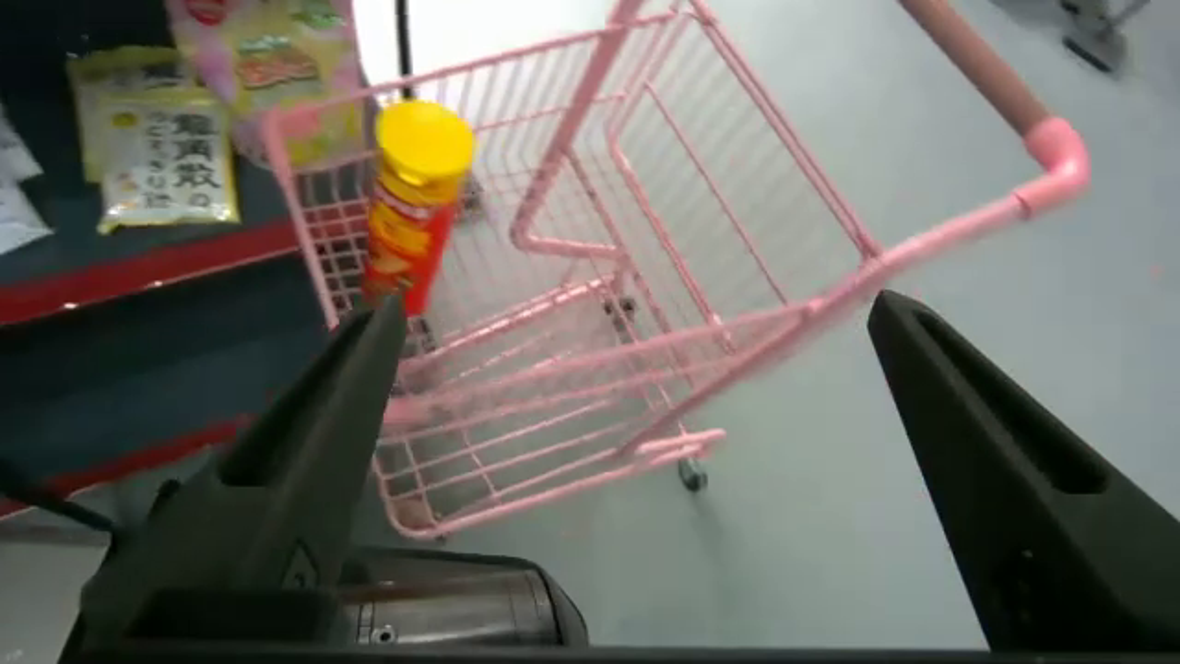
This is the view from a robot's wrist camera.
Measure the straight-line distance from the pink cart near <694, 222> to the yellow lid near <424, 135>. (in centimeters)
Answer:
125 cm
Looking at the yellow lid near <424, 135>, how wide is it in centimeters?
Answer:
7 cm
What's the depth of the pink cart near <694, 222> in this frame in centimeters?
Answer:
159 cm
